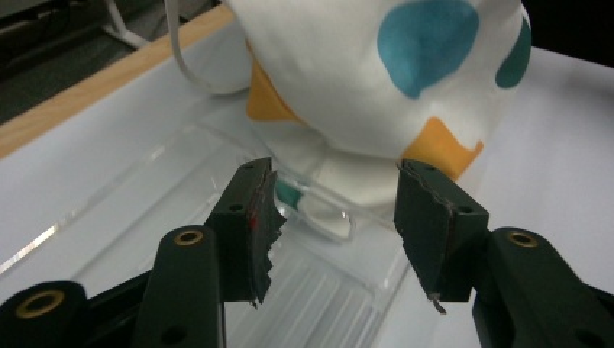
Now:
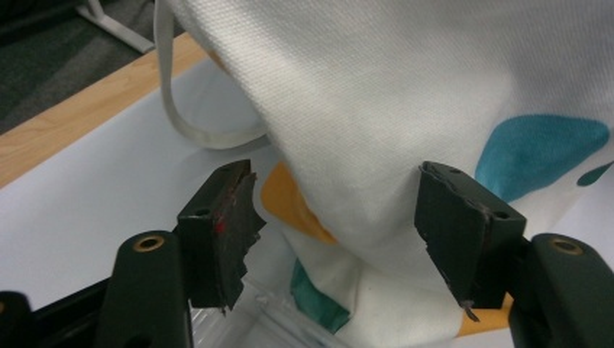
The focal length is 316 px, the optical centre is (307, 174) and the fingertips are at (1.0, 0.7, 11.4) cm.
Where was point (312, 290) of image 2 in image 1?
[284, 183]
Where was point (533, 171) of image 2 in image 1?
[434, 51]
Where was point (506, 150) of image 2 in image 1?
[407, 33]
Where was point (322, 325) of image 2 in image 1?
[296, 208]
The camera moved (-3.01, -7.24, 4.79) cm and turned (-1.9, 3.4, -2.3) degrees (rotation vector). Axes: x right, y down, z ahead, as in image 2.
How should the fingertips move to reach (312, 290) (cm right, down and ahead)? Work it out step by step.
In image 1: (284, 183)
Lens distortion: small
With the camera's turn undone = (284, 183) rotated by (1.9, -3.4, 2.3) degrees = (265, 171)
Disparity in y = 171 - 290 = -119 px
Pixels from centre = 171 - 174 = -3 px
Depth = (focal length × move down - pixels from centre × move ahead) / disparity = (316 × (-7.24) - (-3) × 4.79) / (-119) = (-2287.84 - (-14.37)) / (-119) = -2273.47 / (-119) = 19.1 cm
Right of the camera = (x - centre x) × depth / focal length = (312 - 307) × 19.1 / 316 = 0.3 cm
Down from the camera = (y - centre y) × depth / focal length = (290 - 174) × 19.1 / 316 = 7.0 cm
Offset = (right, down, depth) - fingertips = (0.3, 7.0, 19.1) - (1.0, 0.7, 11.4) = (-0.7, 6.3, 7.7) cm
Between the fingers? no
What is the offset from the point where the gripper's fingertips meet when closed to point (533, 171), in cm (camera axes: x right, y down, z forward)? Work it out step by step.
In image 1: (434, 51)
Lens distortion: small
With the camera's turn undone = (434, 51) rotated by (1.9, -3.4, 2.3) degrees = (419, 46)
Disparity in y = 46 - 171 = -125 px
Pixels from centre = 46 - 174 = -128 px
Depth = (focal length × move down - pixels from centre × move ahead) / disparity = (316 × (-7.24) - (-128) × 4.79) / (-125) = (-2287.84 - (-613.12)) / (-125) = -1674.72 / (-125) = 13.4 cm
Right of the camera = (x - centre x) × depth / focal length = (533 - 307) × 13.4 / 316 = 9.6 cm
Down from the camera = (y - centre y) × depth / focal length = (171 - 174) × 13.4 / 316 = -0.1 cm
Offset = (right, down, depth) - fingertips = (9.6, -0.1, 13.4) - (1.0, 0.7, 11.4) = (8.6, -0.8, 2.0) cm
Between the fingers? no
